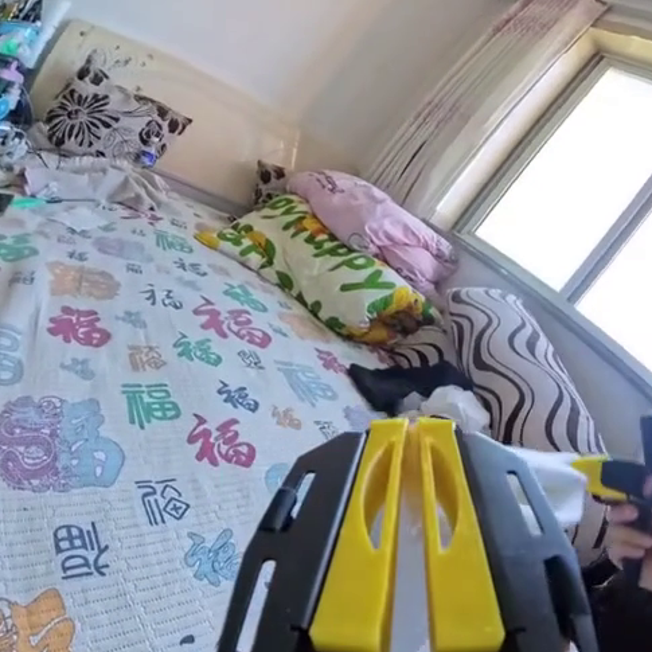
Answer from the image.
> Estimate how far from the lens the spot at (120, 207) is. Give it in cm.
About 133.0cm.
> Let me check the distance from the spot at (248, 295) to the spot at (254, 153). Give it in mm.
About 1288mm.
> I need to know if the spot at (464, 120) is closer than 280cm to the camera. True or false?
True.
